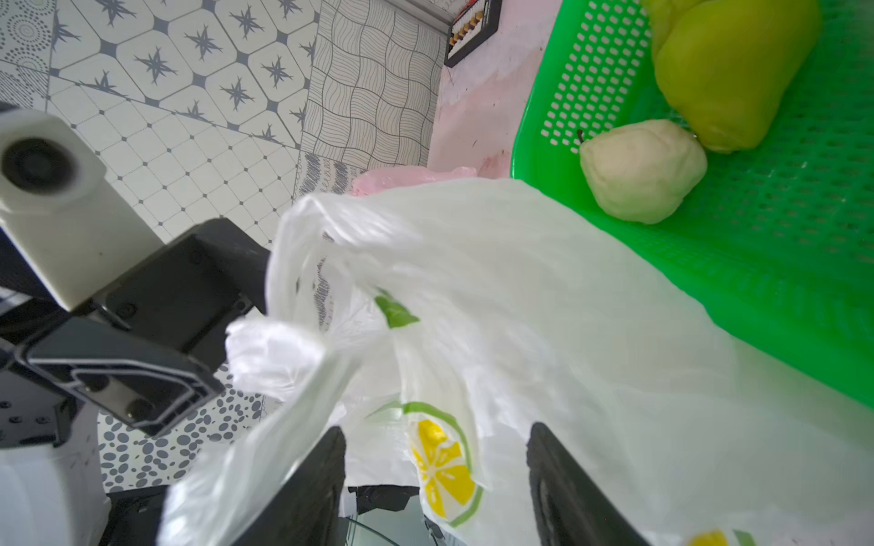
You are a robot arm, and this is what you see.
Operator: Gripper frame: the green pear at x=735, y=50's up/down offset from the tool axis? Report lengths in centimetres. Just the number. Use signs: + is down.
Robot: -11.4
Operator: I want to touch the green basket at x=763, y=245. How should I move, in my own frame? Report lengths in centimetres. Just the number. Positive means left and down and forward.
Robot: (-21.7, -0.9, 12.6)
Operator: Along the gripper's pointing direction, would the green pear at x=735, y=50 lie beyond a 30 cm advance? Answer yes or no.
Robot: No
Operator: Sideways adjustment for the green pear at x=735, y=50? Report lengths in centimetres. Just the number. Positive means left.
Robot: -17.5
